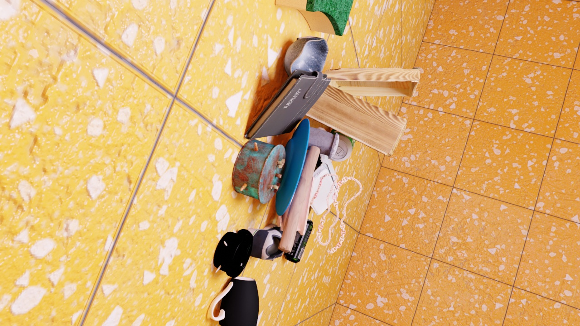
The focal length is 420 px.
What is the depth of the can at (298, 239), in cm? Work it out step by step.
Edges: (312, 222), (289, 260)
True size ≈ 14.0 cm
Apparent size = √((312 - 289)² + (260 - 222)²) = 44 px
Distance = focal length · true size / apparent size = 420 · 14.0 / 44 = 133.6 cm
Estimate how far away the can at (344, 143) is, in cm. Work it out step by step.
Edges: (335, 130), (335, 161)
True size ≈ 9.7 cm
Apparent size = 161 - 130 = 31 px
Distance = focal length · true size / apparent size = 420 · 9.7 / 31 = 131.4 cm
